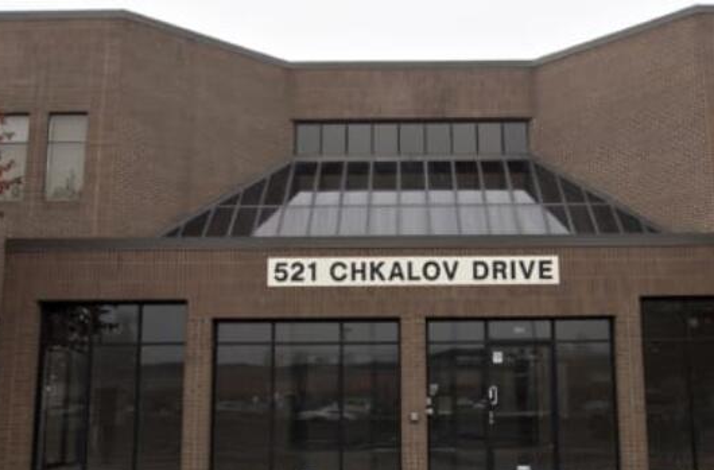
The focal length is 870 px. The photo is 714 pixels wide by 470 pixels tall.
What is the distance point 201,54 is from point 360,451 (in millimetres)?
10929

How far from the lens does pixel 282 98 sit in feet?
76.5

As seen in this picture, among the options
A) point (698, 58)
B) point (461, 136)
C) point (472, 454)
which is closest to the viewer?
point (472, 454)

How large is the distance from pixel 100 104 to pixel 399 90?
776 centimetres

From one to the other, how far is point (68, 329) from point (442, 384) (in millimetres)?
7317

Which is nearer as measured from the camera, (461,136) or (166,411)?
(166,411)

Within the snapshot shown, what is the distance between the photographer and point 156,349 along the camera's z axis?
16.9 meters

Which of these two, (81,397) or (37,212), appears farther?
(37,212)

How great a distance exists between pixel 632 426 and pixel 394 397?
14.6 ft

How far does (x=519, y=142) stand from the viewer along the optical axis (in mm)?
23198

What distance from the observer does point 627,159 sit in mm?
20388

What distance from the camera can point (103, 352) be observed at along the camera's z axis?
17062 mm

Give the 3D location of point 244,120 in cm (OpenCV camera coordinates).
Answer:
(-285, -293, 2240)

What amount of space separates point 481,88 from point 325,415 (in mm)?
10830

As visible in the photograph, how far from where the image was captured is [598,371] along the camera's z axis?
53.9 ft

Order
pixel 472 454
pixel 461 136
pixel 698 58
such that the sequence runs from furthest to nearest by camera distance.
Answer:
pixel 461 136 → pixel 698 58 → pixel 472 454

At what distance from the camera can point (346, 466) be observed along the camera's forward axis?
16.2m

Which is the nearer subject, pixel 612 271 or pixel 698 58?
pixel 612 271

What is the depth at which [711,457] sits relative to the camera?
16.2 meters

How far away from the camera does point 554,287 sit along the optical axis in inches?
644

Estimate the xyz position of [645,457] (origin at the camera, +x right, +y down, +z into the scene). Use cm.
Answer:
(534, 409, 1592)

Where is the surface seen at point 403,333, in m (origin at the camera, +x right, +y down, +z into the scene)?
(0.89, 1.84, 16.41)

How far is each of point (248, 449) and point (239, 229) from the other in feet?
17.0
